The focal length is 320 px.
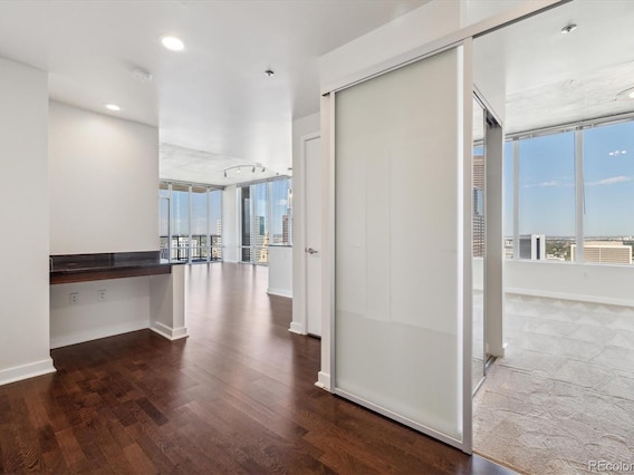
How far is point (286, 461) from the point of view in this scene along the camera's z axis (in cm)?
174

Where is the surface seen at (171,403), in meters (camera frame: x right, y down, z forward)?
(-1.06, 1.20, 2.30)

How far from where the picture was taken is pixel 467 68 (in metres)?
1.89

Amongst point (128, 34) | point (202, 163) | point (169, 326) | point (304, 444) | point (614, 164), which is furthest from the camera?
point (202, 163)

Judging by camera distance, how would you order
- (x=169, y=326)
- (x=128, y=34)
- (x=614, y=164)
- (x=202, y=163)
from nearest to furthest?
1. (x=128, y=34)
2. (x=169, y=326)
3. (x=614, y=164)
4. (x=202, y=163)

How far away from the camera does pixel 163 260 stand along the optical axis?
4299 mm

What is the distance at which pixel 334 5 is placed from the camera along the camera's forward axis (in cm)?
209

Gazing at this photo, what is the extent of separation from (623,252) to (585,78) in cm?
324

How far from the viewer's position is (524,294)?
21.4ft

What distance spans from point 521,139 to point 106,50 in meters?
6.96

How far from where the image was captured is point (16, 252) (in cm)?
264

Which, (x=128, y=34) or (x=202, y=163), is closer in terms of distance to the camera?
(x=128, y=34)

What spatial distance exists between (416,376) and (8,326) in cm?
329

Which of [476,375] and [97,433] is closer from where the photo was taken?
[97,433]

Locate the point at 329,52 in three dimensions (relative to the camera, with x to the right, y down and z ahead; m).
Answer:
(0.10, -1.50, 2.63)

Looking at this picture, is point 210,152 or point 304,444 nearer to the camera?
point 304,444

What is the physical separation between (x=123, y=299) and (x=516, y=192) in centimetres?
710

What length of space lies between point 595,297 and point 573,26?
5.16 metres

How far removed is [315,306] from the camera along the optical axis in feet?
13.0

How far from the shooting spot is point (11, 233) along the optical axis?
8.58 ft

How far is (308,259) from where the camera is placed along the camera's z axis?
3940mm

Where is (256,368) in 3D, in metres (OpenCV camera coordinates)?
(-0.56, 1.21, 2.94)

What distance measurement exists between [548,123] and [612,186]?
1.48 m
